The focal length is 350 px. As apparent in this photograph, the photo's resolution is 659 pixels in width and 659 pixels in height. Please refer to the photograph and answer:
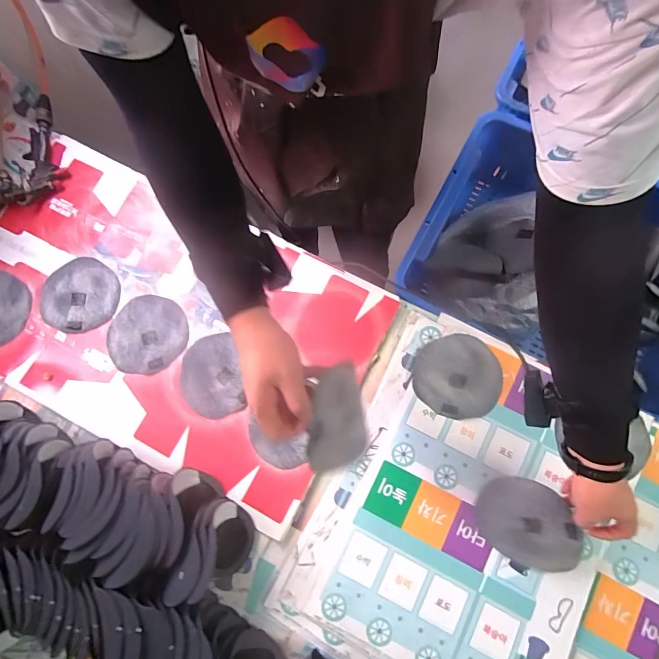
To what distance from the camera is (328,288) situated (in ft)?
2.196

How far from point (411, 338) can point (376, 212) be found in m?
0.253

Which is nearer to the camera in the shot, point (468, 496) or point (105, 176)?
point (468, 496)

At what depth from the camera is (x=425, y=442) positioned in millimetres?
602

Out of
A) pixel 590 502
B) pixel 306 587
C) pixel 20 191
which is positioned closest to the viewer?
pixel 590 502

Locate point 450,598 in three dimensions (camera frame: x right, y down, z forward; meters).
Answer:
(0.196, 0.433, 0.554)

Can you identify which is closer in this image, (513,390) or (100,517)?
(100,517)

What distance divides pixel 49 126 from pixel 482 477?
1123 millimetres

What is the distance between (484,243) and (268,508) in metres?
0.687

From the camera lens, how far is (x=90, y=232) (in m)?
0.729

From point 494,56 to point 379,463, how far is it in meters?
0.952

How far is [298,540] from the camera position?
0.589 m

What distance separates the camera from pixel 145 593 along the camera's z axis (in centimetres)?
53.9

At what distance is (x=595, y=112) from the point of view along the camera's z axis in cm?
23.8

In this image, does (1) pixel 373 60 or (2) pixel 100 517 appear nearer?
(1) pixel 373 60

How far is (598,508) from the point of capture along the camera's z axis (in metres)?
0.424

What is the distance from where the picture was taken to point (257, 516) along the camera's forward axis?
59.0 centimetres

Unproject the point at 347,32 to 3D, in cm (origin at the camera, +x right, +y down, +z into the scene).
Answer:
(1.5, -22.7, 27.7)

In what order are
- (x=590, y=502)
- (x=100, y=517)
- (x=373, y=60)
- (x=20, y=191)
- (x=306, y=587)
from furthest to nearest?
1. (x=20, y=191)
2. (x=306, y=587)
3. (x=100, y=517)
4. (x=590, y=502)
5. (x=373, y=60)

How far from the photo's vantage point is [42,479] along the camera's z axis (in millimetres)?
575

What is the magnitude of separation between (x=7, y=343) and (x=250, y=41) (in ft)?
2.523

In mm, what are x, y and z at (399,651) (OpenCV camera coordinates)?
(113, 510, 546)

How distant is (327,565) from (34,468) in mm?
489
